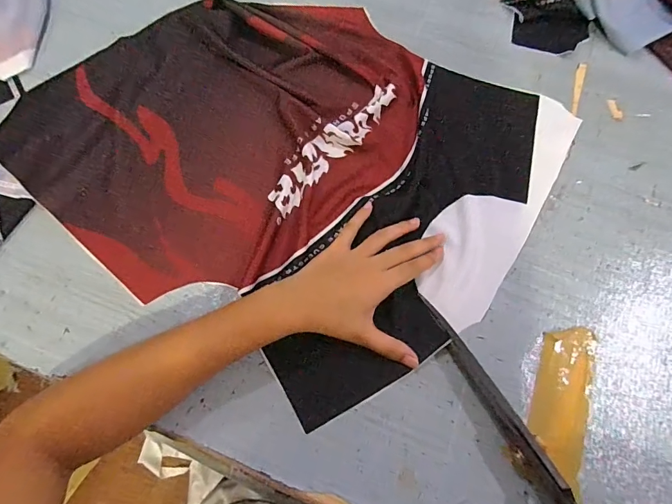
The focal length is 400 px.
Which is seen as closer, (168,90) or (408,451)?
(408,451)

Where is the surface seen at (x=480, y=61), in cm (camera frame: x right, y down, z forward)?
(18.0, -23.8, 48.7)

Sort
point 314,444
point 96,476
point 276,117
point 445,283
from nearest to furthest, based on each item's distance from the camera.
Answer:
1. point 314,444
2. point 445,283
3. point 276,117
4. point 96,476

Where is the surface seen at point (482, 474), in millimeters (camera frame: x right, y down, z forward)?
(120, 182, 340)

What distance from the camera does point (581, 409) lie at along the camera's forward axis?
35.9cm

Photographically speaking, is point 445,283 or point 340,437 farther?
point 445,283

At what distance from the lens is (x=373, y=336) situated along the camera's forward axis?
0.35 meters

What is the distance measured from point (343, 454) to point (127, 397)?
176 millimetres

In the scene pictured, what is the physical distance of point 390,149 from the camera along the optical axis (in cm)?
43.7

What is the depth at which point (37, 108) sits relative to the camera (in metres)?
0.44

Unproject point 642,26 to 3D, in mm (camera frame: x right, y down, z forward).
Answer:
(382, -283, 487)

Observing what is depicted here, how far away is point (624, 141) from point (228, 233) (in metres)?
0.45

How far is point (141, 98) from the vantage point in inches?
17.47

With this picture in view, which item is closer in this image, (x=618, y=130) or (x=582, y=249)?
(x=582, y=249)

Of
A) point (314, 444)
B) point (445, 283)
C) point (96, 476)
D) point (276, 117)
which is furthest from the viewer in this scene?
point (96, 476)

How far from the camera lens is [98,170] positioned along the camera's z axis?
417 mm

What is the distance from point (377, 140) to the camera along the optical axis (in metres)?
0.44

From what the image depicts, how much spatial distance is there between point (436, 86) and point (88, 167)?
1.305 ft

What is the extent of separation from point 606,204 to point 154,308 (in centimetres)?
47.1

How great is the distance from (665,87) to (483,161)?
258 millimetres

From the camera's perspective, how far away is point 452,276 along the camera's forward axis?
392 millimetres

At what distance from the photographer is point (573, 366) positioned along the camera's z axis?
1.214ft

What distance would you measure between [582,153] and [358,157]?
25.1 cm
